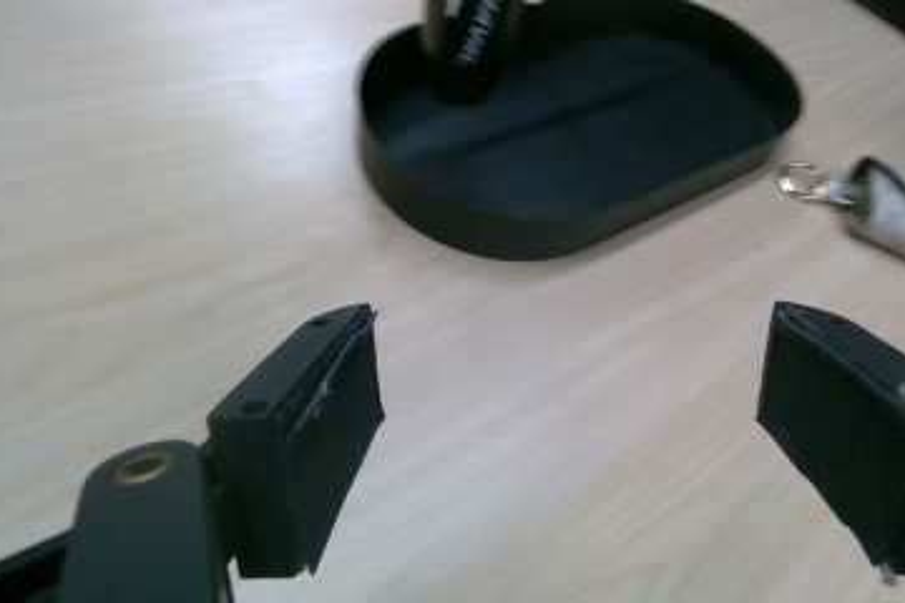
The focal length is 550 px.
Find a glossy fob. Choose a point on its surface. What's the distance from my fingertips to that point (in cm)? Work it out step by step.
Where the fingertips would meet: at (564, 338), depth ~ 11.4 cm
Glossy fob: at (471, 26), depth ~ 23.0 cm
Forward = object depth - fingertip depth = 23.0 - 11.4 = 11.6 cm
Right of the fingertips ~ -2.9 cm
Down from the fingertips ~ -12.4 cm
Total distance = sqrt(forward**2 + right**2 + down**2) = sqrt(11.6**2 + (-2.9)**2 + (-12.4)**2) = 17.2 cm
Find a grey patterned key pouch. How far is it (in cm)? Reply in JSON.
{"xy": [903, 212], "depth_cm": 31.1}
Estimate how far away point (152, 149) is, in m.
0.244
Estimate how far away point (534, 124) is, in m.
0.314
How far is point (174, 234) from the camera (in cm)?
22.2
